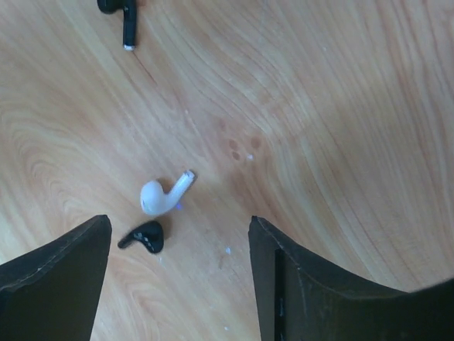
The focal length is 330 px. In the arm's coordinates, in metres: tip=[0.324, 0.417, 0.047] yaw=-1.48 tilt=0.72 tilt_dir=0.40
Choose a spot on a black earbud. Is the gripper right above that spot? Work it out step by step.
Black earbud: pixel (143, 235)
Spot straight below the gripper: (192, 207)
Error right in the image ≈ -0.025 m
Error up in the image ≈ -0.015 m
Image right, in the arm's axes = (cos(yaw), sin(yaw)) = (cos(-1.48), sin(-1.48)) = (0.091, -0.996)
Image up, in the arm's axes = (-sin(yaw), cos(yaw)) = (0.996, 0.091)
Move = error right * image right + error up * image up = -0.025 * (0.091, -0.996) + (-0.015) * (0.996, 0.091) = (-0.017, 0.024) m
Goal = tip + move = (0.324, 0.417) + (-0.017, 0.024) = (0.307, 0.441) m
Length of the move = sqrt((-0.017)^2 + 0.024^2) = 0.029 m
Lined up (within 0.02 m)? 0.029 >= 0.02, so no
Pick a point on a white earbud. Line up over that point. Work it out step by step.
White earbud: pixel (155, 201)
Spot straight below the gripper: (192, 207)
Error right in the image ≈ -0.019 m
Error up in the image ≈ 0.004 m
Image right, in the arm's axes = (cos(yaw), sin(yaw)) = (cos(-1.48), sin(-1.48)) = (0.091, -0.996)
Image up, in the arm's axes = (-sin(yaw), cos(yaw)) = (0.996, 0.091)
Move = error right * image right + error up * image up = -0.019 * (0.091, -0.996) + 0.004 * (0.996, 0.091) = (0.002, 0.019) m
Goal = tip + move = (0.324, 0.417) + (0.002, 0.019) = (0.326, 0.436) m
Length of the move = sqrt(0.002^2 + 0.019^2) = 0.019 m
Already lined up (within 0.02 m)? 0.019 < 0.02, so yes
